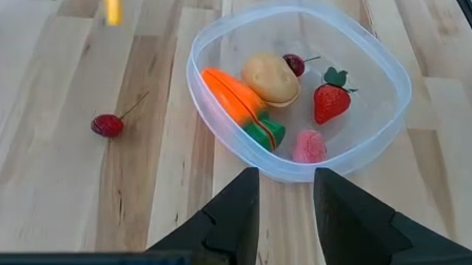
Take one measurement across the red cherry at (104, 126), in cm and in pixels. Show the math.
Actual size ≈ 2.5 cm
Edges: (91, 126), (123, 126)
Size in the image = 123 - 91 = 32 px
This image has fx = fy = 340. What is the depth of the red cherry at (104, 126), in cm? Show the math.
Depth = focal length × actual size / size in the image = 340 × 2.5 / 32 = 26.6 cm
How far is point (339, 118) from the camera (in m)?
0.325
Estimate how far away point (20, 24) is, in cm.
33.8
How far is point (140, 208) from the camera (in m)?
0.256
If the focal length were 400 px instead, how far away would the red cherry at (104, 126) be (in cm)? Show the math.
Depth = focal length × actual size / size in the image = 400 × 2.5 / 32 = 31.2 cm
